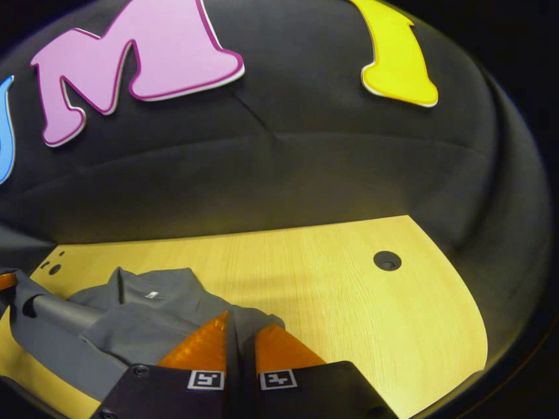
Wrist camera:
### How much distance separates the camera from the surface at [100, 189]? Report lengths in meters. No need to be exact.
0.29

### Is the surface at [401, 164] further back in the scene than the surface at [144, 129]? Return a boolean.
true

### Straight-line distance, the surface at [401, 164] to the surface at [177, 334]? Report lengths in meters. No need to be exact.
0.47

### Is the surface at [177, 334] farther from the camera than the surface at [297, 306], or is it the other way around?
surface at [297, 306]

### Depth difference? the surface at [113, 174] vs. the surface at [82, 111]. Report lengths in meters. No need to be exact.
0.09

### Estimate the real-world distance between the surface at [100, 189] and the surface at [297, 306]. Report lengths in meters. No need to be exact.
0.41

